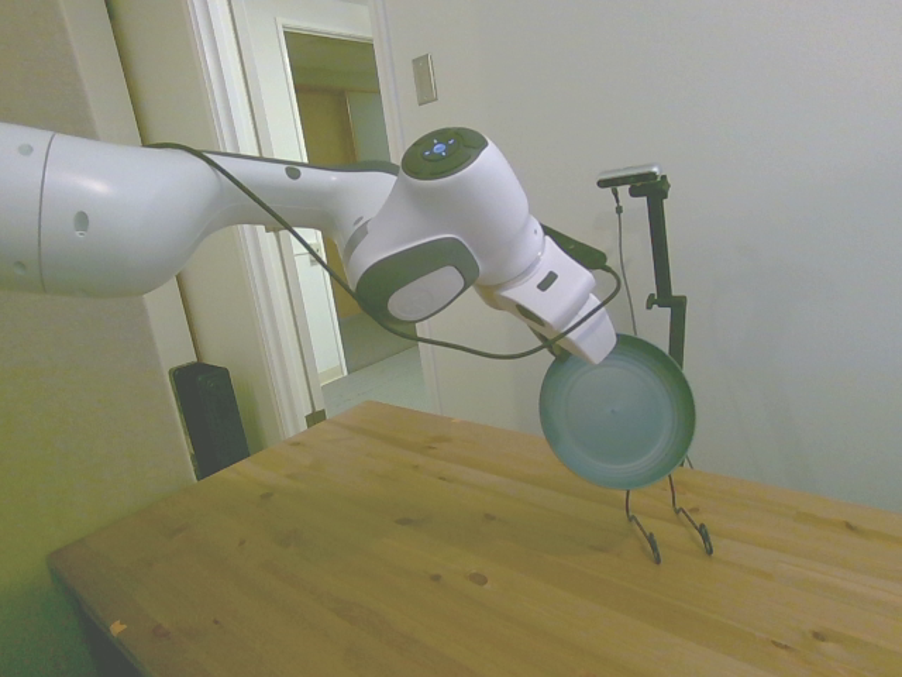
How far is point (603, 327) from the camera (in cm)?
52.4
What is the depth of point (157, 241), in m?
0.373
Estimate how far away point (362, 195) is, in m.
0.502
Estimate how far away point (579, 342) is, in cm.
51.5
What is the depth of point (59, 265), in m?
0.346
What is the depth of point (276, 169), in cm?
48.5
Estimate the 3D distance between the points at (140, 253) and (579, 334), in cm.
36.3
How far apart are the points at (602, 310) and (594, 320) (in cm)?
1.3
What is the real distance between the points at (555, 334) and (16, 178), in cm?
44.9
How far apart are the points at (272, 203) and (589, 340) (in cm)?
31.9
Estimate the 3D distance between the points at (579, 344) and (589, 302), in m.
0.041
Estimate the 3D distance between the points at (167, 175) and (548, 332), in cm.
37.5
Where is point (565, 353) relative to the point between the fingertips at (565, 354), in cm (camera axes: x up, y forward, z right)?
0.2, -2.3, -0.5
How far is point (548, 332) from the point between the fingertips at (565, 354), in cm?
12.4
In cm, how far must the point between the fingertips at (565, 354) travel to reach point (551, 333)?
12.7
